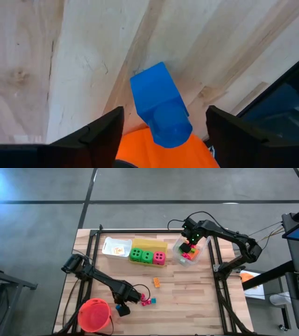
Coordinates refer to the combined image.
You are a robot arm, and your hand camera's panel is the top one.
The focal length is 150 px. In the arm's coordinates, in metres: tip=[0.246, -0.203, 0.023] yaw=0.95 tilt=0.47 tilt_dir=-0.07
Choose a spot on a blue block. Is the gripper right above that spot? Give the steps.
Blue block: pixel (159, 107)
Where the gripper would land: (164, 111)
Offset right in the image ≈ -0.006 m
Offset up in the image ≈ 0.012 m
Image right, in the arm's axes = (cos(yaw), sin(yaw)) = (cos(0.95), sin(0.95)) = (0.582, 0.813)
Image up, in the arm's axes = (-sin(yaw), cos(yaw)) = (-0.813, 0.582)
Move = offset right · image right + offset up · image up = -0.006 · (0.582, 0.813) + 0.012 · (-0.813, 0.582) = (-0.013, 0.002) m
New position = tip + move = (0.246, -0.203) + (-0.013, 0.002) = (0.233, -0.201) m
Length of the move = √((-0.013)² + 0.002²) = 0.013 m
Lined up (within 0.02 m)? 0.013 < 0.02, so yes
